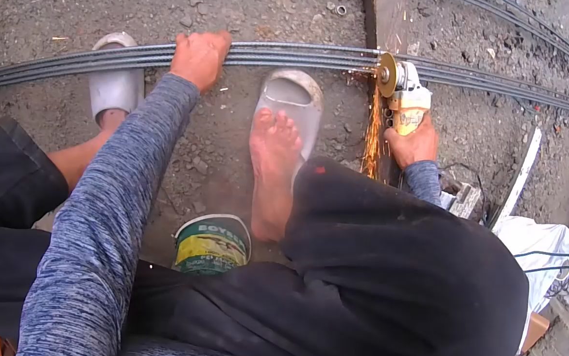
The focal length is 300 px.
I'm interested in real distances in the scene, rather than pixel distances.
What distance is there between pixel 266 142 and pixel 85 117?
397 mm

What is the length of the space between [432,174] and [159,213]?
1.903 feet

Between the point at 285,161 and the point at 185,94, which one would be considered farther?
the point at 285,161

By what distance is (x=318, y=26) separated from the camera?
20.65 inches

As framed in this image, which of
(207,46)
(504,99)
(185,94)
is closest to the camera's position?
(185,94)

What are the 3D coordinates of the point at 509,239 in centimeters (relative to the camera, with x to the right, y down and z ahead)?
(67.6, 19.9, 70.1)

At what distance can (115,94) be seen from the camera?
454 millimetres

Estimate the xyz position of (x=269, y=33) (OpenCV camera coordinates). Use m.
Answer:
(-0.030, -0.272, 0.519)

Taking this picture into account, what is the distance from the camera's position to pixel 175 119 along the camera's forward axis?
0.342 m

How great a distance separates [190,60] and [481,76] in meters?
0.714

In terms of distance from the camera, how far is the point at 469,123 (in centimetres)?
69.7

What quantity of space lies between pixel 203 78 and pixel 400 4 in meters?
0.397

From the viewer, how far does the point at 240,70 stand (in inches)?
21.35

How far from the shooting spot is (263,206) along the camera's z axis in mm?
508

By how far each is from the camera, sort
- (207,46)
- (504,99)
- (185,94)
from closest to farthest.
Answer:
1. (185,94)
2. (207,46)
3. (504,99)

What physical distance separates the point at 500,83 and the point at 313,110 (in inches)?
23.22

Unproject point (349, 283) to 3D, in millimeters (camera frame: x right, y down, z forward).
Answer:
(41, 68, 179)

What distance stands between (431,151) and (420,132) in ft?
0.127

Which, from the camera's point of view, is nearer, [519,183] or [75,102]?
[75,102]

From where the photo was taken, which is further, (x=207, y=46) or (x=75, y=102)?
(x=75, y=102)

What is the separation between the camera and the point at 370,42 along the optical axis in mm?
525

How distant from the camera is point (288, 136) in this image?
0.563m

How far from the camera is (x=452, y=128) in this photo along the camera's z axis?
69.2 centimetres
